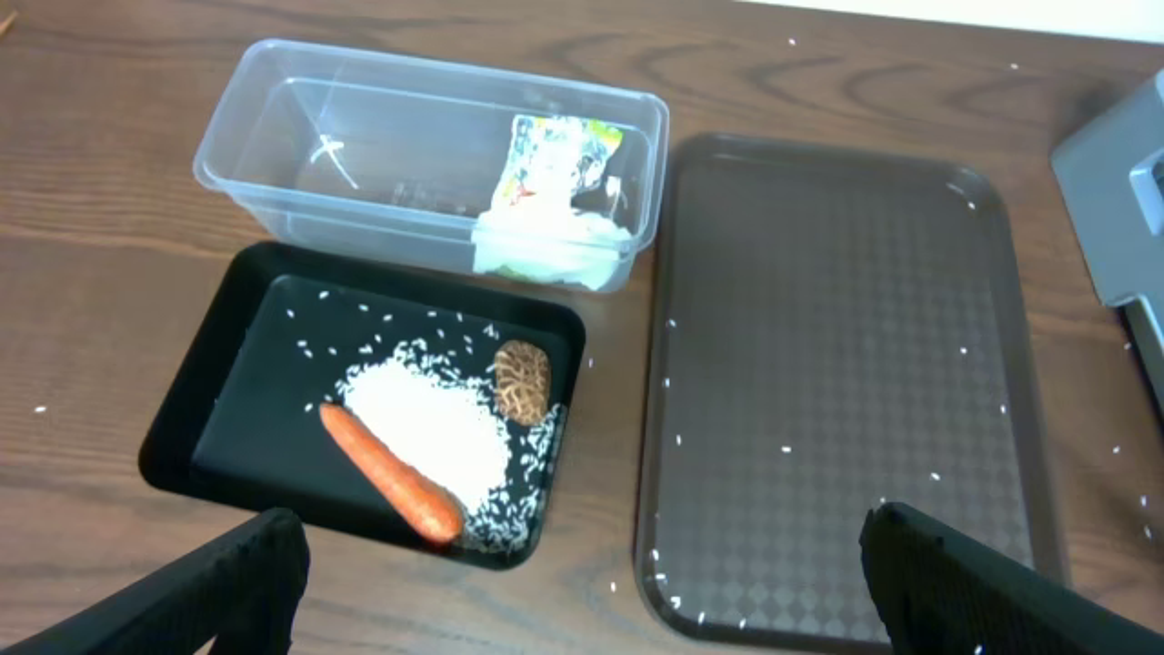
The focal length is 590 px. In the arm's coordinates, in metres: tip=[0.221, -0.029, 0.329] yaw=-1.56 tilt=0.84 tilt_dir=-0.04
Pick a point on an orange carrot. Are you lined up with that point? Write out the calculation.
Orange carrot: at (419, 497)
Spot straight below the gripper: (553, 559)
Gap right in the picture ≈ -0.091 m
Gap up in the picture ≈ 0.037 m
Picture right, in the arm's axes = (cos(yaw), sin(yaw)) = (cos(-1.56), sin(-1.56)) = (0.011, -1.000)
Picture up, in the arm's axes = (-sin(yaw), cos(yaw)) = (1.000, 0.011)
Move = gap right × picture right + gap up × picture up = -0.091 × (0.011, -1.000) + 0.037 × (1.000, 0.011) = (0.036, 0.091) m
New position = tip + move = (0.221, -0.029) + (0.036, 0.091) = (0.257, 0.062) m
Distance to move = √(0.036² + 0.091²) = 0.098 m
Lined up (within 0.02 m)? 0.098 ≥ 0.02, so no
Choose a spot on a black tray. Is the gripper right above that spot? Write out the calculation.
Black tray: at (240, 452)
Spot straight below the gripper: (553, 559)
Gap right in the picture ≈ -0.226 m
Gap up in the picture ≈ 0.068 m
Picture right, in the arm's axes = (cos(yaw), sin(yaw)) = (cos(-1.56), sin(-1.56)) = (0.011, -1.000)
Picture up, in the arm's axes = (-sin(yaw), cos(yaw)) = (1.000, 0.011)
Move = gap right × picture right + gap up × picture up = -0.226 × (0.011, -1.000) + 0.068 × (1.000, 0.011) = (0.066, 0.227) m
New position = tip + move = (0.221, -0.029) + (0.066, 0.227) = (0.287, 0.198) m
Distance to move = √(0.066² + 0.227²) = 0.236 m
Lined up (within 0.02 m)? 0.236 ≥ 0.02, so no
